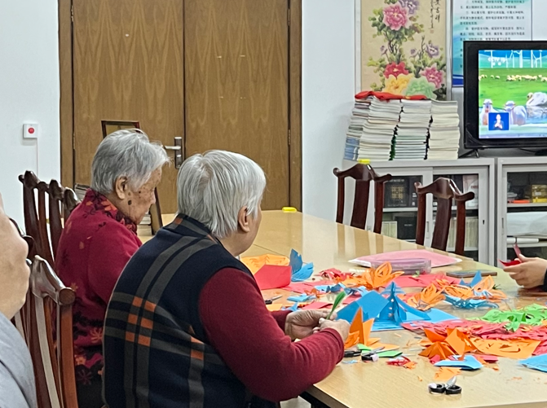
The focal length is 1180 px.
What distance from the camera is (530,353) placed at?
8.70ft

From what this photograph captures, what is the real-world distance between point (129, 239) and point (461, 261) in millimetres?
1306

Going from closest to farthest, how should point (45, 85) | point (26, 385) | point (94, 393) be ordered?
point (26, 385), point (94, 393), point (45, 85)

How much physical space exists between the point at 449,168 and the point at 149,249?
5222 millimetres

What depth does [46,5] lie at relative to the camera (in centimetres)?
696

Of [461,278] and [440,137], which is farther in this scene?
[440,137]

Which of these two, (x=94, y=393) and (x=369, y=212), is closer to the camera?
(x=94, y=393)

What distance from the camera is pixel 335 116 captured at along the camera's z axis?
7.55 metres

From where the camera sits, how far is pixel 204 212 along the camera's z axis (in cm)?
247

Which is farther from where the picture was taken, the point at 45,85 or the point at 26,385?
the point at 45,85

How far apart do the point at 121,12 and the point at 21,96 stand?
2.57 feet

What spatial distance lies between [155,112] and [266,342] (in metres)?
5.07

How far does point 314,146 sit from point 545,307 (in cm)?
447

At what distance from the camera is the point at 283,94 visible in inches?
292

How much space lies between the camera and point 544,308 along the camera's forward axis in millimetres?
3113

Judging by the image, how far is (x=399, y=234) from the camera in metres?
7.50

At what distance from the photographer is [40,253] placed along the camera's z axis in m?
4.14

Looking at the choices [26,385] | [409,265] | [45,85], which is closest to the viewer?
[26,385]

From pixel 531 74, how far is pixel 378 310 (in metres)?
5.01

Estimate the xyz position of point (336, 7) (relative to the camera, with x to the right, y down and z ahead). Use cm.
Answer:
(40, -125, 748)

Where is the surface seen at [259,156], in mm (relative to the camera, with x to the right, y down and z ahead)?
(-88, -301, 7449)

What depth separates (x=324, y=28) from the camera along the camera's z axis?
24.5 ft

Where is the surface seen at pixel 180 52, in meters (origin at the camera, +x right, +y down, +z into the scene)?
(-0.57, -0.94, 7.23)
